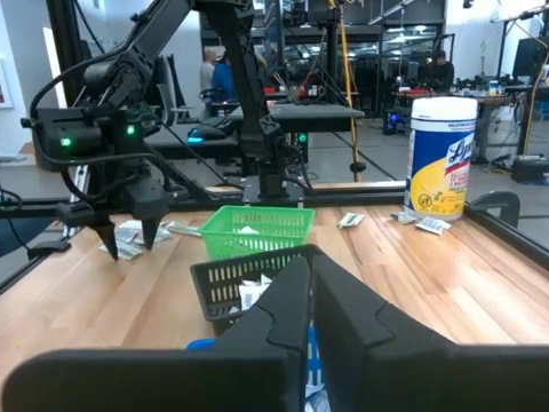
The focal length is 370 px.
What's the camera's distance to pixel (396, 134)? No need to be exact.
449 centimetres, roughly.
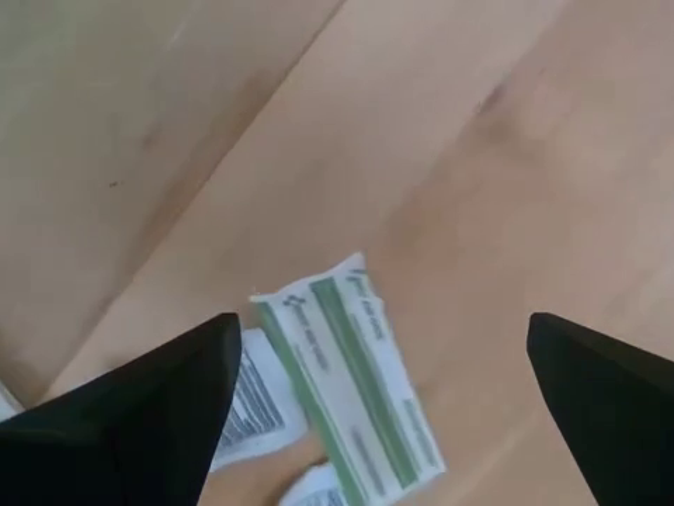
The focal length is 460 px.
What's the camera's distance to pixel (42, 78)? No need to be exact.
12 centimetres, roughly.
